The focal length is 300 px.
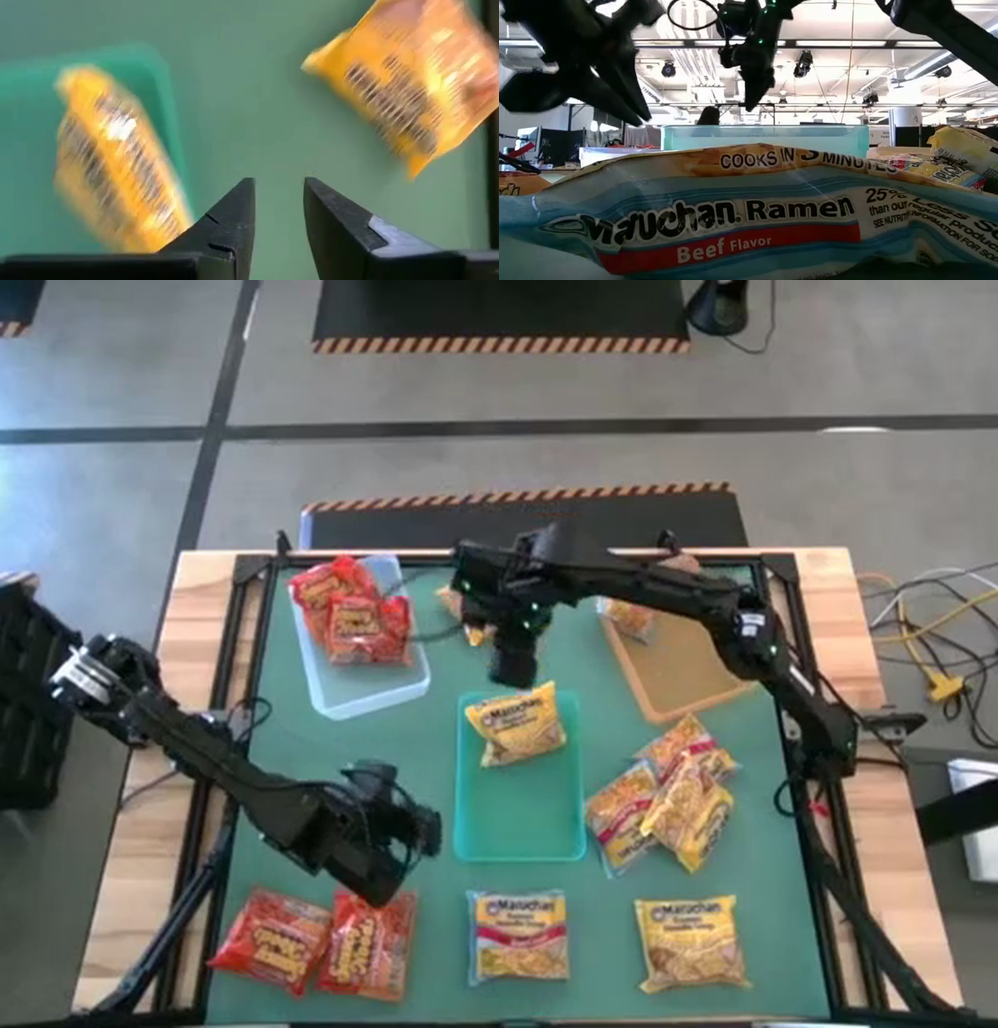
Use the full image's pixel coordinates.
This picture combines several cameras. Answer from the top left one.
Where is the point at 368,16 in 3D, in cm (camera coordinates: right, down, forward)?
(9.6, -9.9, 23.4)

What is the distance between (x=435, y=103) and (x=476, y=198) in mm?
129

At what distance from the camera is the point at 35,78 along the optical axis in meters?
0.242

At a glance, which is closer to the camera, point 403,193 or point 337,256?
point 337,256

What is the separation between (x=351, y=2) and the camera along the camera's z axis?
0.259 metres

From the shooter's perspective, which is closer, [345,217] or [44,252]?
[345,217]

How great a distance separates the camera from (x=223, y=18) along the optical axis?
0.251 meters

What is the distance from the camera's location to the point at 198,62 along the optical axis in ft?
0.830

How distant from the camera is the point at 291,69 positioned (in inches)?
10.22

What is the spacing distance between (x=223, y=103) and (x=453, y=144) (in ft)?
0.659

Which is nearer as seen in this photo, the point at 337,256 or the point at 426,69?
the point at 337,256

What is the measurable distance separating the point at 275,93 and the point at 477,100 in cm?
17.0

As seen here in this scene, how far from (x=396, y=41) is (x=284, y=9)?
0.096 m

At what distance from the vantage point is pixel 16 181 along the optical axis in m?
0.250

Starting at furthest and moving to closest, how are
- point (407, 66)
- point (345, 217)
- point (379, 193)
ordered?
point (379, 193), point (407, 66), point (345, 217)

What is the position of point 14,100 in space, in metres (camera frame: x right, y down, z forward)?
(-0.191, -0.033, 0.243)

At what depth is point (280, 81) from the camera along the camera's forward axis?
10.23 inches

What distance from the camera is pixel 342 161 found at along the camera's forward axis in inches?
10.68

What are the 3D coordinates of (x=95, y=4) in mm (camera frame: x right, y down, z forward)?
(-125, -110, 242)

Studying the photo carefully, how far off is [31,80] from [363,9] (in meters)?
0.288

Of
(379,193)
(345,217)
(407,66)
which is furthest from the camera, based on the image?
(379,193)

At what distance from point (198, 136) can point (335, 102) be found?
127 millimetres

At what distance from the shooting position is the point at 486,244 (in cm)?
29.1
